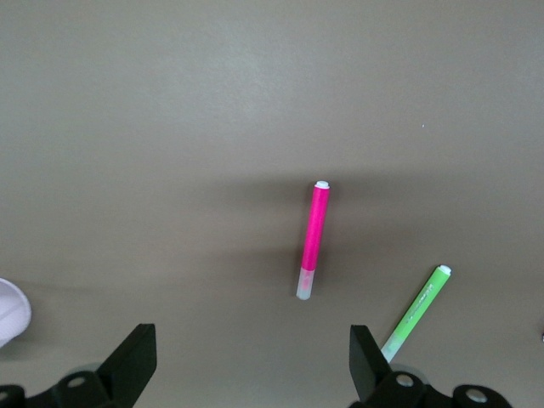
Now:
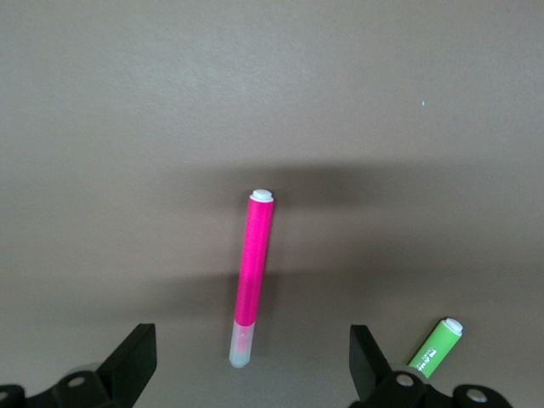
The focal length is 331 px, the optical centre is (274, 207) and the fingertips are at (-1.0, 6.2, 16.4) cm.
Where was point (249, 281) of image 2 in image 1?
[313, 241]
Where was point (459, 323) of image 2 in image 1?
[449, 267]
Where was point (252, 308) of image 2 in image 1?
[314, 258]
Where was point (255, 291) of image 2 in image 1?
[317, 247]
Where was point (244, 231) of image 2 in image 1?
[309, 209]
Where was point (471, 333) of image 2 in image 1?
[458, 274]
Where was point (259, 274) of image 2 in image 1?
[319, 236]
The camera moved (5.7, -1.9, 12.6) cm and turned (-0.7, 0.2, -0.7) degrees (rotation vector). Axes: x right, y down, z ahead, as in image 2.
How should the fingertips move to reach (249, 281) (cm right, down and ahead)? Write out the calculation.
Same point in image 1: (313, 241)
Lens distortion: small
Without the rotation = (313, 241) rotated by (0.7, -0.2, 0.7) degrees = (311, 237)
Shift in x = 311 - 249 = 62 px
Pixels from centre = 311 - 274 = 37 px
Depth = (focal length * move right - pixels from centre * move ahead) / shift = (331 * 5.7 - 37 * 12.6) / 62 = (1886.7 - 466.2) / 62 = 1420.5 / 62 = 22.9 cm
Right of the camera = (x - centre x) * depth / focal length = (249 - 274) * 22.9 / 331 = -1.7 cm
Down from the camera = (y - centre y) * depth / focal length = (281 - 207) * 22.9 / 331 = 5.1 cm
From the fingertips = (right, down, depth) - fingertips = (-1.7, 5.1, 22.9) - (-1.0, 6.2, 16.4) = (-0.7, -1.1, 6.5) cm
Would the fingertips close on that exact spot? no
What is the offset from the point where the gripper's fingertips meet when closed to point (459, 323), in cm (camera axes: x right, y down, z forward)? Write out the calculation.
Same point in image 1: (449, 267)
Lens distortion: small
Without the rotation = (449, 267) rotated by (0.7, -0.2, 0.7) degrees = (446, 265)
Shift in y = 265 - 323 = -58 px
Pixels from centre = 265 - 207 = 58 px
Depth = (focal length * move down - pixels from centre * move ahead) / shift = (331 * (-1.9) - 58 * 12.6) / (-58) = (-628.9 - 730.8) / (-58) = -1359.7 / (-58) = 23.4 cm
Right of the camera ~ 13.2 cm
Down from the camera ~ 8.3 cm
From the fingertips = (right, down, depth) - fingertips = (13.2, 8.3, 23.4) - (-1.0, 6.2, 16.4) = (14.2, 2.1, 7.0) cm
Would the fingertips close on that exact spot? no
